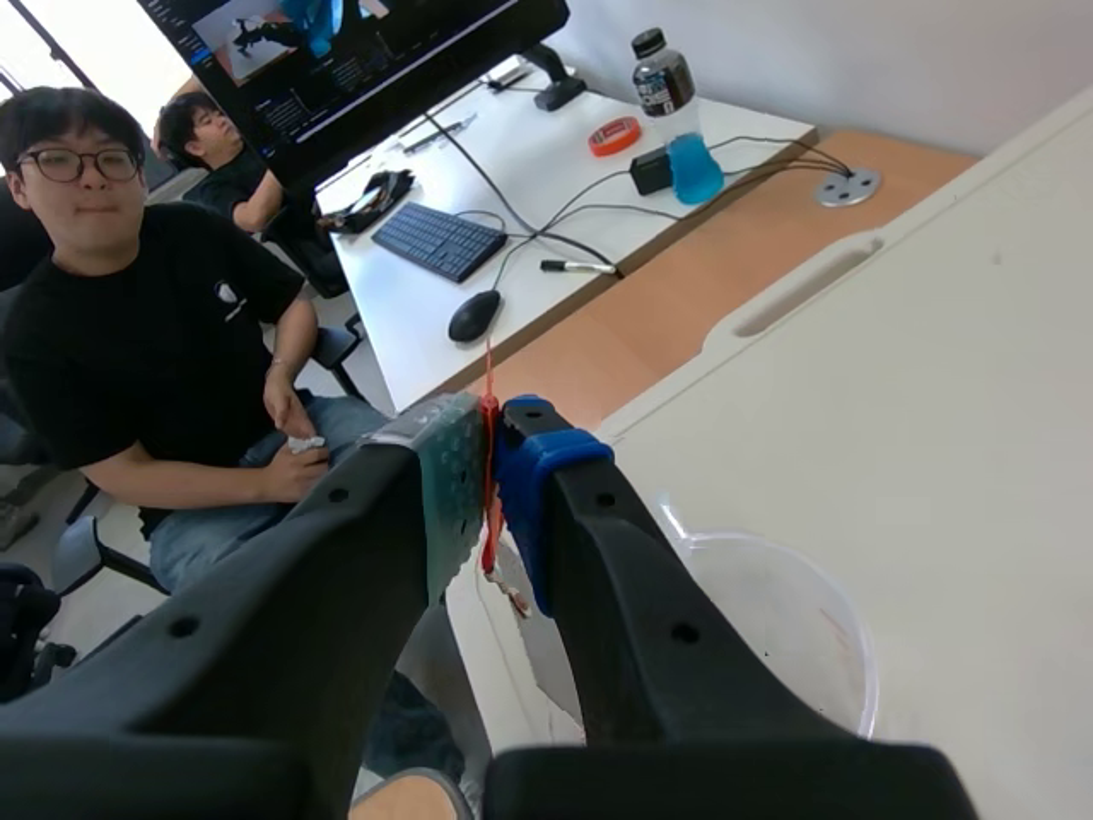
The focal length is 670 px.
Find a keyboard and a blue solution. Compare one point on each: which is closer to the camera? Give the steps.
Keyboard: at (450, 246), depth ≈ 113.9 cm
Blue solution: at (695, 171), depth ≈ 89.4 cm
Comparison: 89.4 < 113.9
Closer: blue solution
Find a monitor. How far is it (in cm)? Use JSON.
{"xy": [316, 81], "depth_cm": 112.0}
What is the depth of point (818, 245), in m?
0.753
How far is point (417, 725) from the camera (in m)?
1.174
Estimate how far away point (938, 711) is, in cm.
23.2
